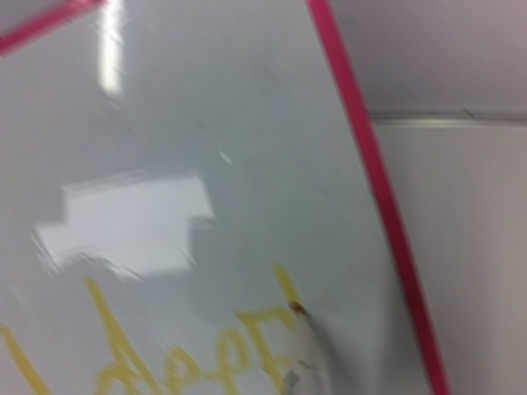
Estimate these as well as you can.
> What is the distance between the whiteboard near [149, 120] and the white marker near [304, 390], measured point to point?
Just about 0.087m.
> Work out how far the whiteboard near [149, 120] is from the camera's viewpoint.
Roughly 0.138m.
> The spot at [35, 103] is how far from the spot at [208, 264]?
approx 0.075m
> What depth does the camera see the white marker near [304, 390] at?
Depth: 0.109m.
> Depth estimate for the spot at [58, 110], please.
0.138m or so.
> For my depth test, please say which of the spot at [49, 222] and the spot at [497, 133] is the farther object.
It would be the spot at [497, 133].
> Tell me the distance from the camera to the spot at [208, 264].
The spot at [208, 264] sits about 0.146m away.
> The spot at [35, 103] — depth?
0.137m or so.
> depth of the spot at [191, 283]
0.147m.
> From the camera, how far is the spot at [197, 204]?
About 0.142m.
